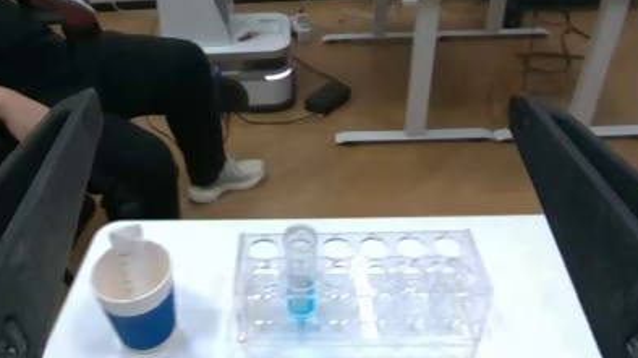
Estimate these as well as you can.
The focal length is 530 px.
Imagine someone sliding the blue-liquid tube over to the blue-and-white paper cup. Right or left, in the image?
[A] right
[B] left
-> [B] left
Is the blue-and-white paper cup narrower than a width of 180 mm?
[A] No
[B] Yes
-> [B] Yes
